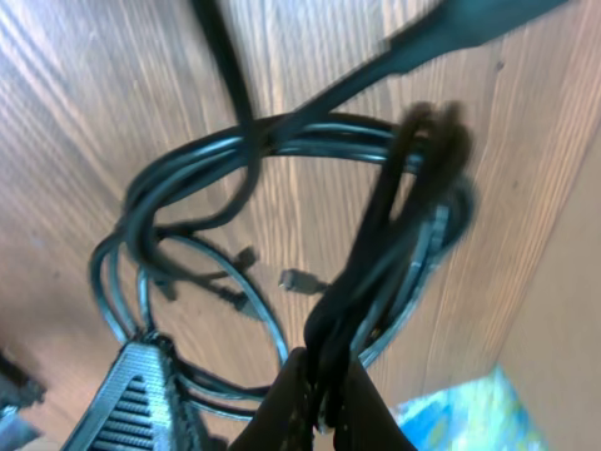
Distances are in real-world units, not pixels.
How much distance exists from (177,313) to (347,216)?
0.248 meters

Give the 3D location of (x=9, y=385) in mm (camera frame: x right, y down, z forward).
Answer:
(-348, 192, 509)

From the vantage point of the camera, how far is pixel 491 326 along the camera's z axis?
755 millimetres

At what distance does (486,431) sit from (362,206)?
68.1 centimetres

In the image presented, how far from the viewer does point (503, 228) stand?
22.24 inches

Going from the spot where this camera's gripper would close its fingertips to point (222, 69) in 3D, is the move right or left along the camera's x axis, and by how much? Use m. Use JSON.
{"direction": "left", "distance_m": 0.068}

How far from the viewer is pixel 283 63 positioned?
34.5 cm

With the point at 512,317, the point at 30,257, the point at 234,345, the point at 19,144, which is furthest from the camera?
the point at 512,317

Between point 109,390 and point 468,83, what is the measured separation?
39.2cm

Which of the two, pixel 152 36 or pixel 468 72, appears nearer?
pixel 152 36

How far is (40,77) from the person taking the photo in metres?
0.316

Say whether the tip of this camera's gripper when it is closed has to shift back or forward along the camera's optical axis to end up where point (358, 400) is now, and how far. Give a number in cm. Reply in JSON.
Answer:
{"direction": "back", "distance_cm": 2.8}

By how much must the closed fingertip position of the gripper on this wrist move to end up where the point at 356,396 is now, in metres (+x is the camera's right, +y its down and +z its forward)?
(0.004, -0.005, -0.027)

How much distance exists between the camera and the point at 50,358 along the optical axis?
52.8 cm

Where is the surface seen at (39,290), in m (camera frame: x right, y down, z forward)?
(-0.277, 0.069, 0.451)

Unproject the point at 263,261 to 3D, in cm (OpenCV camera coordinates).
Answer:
(-4.3, 4.3, 49.6)

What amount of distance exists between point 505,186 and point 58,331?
0.577 m

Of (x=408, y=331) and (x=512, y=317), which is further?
(x=512, y=317)

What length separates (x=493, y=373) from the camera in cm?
90.6

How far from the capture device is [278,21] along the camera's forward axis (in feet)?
1.058

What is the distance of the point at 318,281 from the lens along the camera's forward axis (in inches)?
21.36

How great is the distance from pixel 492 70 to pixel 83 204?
416 mm

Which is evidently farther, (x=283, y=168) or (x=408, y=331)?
(x=408, y=331)

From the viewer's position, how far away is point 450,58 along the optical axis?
1.225 feet

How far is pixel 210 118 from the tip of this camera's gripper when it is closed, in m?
0.310

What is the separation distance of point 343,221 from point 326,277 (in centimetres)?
9.7

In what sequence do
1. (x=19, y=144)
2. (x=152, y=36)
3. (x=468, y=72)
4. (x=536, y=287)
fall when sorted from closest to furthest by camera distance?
1. (x=152, y=36)
2. (x=19, y=144)
3. (x=468, y=72)
4. (x=536, y=287)
